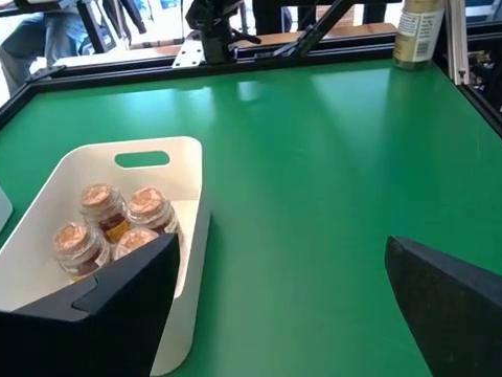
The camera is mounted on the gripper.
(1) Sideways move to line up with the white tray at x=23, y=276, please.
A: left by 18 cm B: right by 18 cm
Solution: A
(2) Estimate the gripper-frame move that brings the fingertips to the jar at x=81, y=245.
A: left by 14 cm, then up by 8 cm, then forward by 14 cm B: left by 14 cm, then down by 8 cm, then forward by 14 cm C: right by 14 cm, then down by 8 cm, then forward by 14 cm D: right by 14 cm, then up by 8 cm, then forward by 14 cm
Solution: B
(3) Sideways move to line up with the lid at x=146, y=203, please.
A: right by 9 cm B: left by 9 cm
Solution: B
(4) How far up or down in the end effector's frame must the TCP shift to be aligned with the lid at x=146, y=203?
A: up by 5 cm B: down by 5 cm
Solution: B
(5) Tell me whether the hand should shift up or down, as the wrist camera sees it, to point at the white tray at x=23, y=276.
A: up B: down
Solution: B
